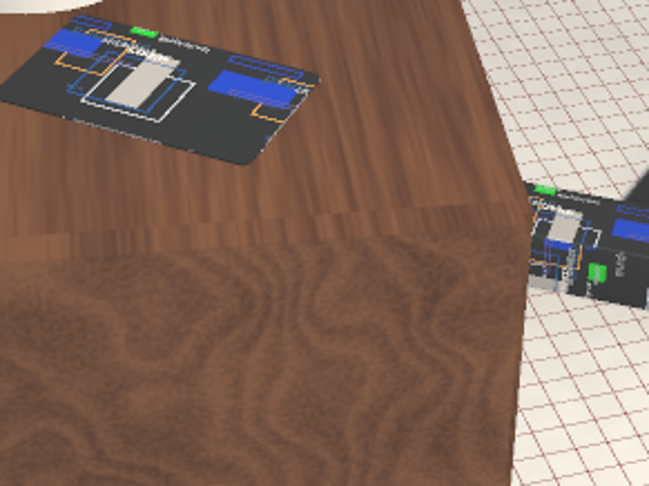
Estimate the distance from the camera to the card at pixel (159,88).

around 62.3 cm

What's the camera's distance to the point at (217,324)?

around 57.8 cm

In three-dimensional space, how far apart are the point at (195,366) and the card at pixel (159,88)?

around 9.2 cm

How far does the camera sit from the point at (3,377)?

around 58.0 cm

How far is the point at (320,67) away from the point at (3,377)?

around 14.0 cm

Measure how far the point at (105,12) and the point at (79,183) are from each other.

around 9.5 cm

